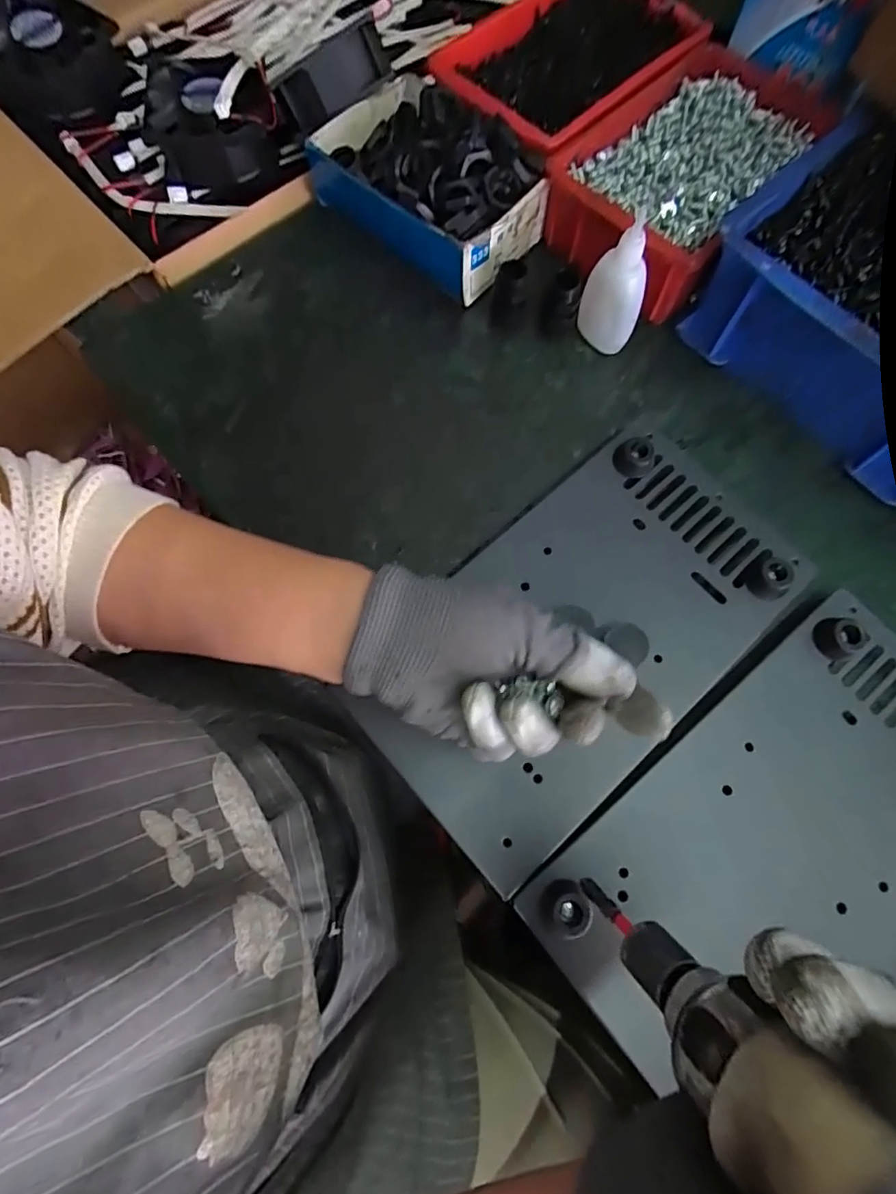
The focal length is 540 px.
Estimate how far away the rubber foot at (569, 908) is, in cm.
27.1
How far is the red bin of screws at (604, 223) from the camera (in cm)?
41.0
